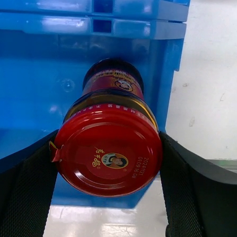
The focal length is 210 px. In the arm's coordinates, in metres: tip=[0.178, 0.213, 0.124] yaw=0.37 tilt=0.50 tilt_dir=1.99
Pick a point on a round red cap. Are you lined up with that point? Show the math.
Round red cap: pixel (108, 151)
Spot straight below the gripper: (110, 136)
Gap right in the picture ≈ 0.001 m
Gap up in the picture ≈ 0.007 m, after correcting for the viewing angle (in raw pixels, the point is below the landing spot)
Picture right, in the arm's axes = (cos(yaw), sin(yaw)) = (cos(0.37), sin(0.37)) = (0.932, 0.362)
Picture up, in the arm's axes = (-sin(yaw), cos(yaw)) = (-0.362, 0.932)
Move = gap right × picture right + gap up × picture up = 0.001 × (0.932, 0.362) + 0.007 × (-0.362, 0.932) = (-0.002, 0.007) m
New position = tip + move = (0.178, 0.213) + (-0.002, 0.007) = (0.176, 0.220) m
Length of the move = √((-0.002)² + 0.007²) = 0.007 m
Lined up (within 0.02 m)? 0.007 < 0.02, so yes
